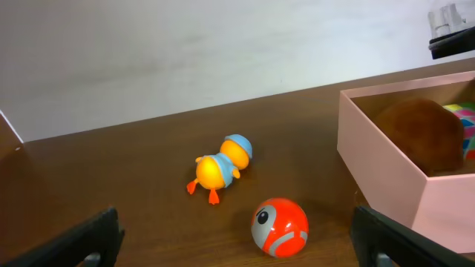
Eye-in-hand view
| approach-axis distance from the fingertips to the ball seen at (x=279, y=228) | 9 cm |
| the ball seen at (x=279, y=228) side-to-side offset from the fingertips | Right by 4 cm |
| the multicoloured cube seen at (x=462, y=110) lateral offset from jaws | Right by 30 cm |
| the orange-and-blue duck toy seen at (x=218, y=167) left-right relation to gripper | Left |
| up/down move to align with the ball seen at (x=279, y=228) (tool frame) | Down by 11 cm |
